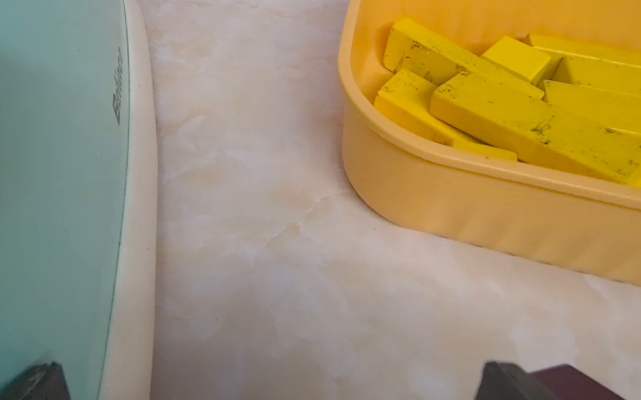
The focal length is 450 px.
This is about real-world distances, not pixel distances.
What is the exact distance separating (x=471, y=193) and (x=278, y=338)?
9.3cm

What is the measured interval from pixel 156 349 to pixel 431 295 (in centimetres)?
11.7

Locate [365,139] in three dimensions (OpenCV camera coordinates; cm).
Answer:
(1.8, -2.5, 19.3)

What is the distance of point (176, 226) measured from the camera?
0.683 ft

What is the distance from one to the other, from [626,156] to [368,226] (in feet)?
0.392

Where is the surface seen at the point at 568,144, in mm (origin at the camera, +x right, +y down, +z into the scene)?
(116, -27, 230)

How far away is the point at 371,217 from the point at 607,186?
9.5 centimetres

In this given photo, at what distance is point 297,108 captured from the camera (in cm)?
26.6

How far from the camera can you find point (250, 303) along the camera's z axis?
0.194 metres

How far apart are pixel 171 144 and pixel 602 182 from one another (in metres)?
0.190

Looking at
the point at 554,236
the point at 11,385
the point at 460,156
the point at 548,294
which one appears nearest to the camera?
the point at 11,385

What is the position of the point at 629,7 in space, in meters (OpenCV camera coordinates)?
(0.176, -0.106, 0.272)

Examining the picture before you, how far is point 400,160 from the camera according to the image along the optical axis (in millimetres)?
185

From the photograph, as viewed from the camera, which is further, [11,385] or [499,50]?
[499,50]

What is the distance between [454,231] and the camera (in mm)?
214

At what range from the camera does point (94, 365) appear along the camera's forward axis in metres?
0.132

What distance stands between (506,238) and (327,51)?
160 mm

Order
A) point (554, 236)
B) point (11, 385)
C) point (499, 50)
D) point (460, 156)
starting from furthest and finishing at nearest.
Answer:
point (499, 50), point (554, 236), point (460, 156), point (11, 385)

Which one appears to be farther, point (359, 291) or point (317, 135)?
point (317, 135)

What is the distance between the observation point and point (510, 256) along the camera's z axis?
228 millimetres

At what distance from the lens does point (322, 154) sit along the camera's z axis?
24.7 centimetres

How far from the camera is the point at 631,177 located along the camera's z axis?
0.690 feet

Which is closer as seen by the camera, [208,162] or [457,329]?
[457,329]
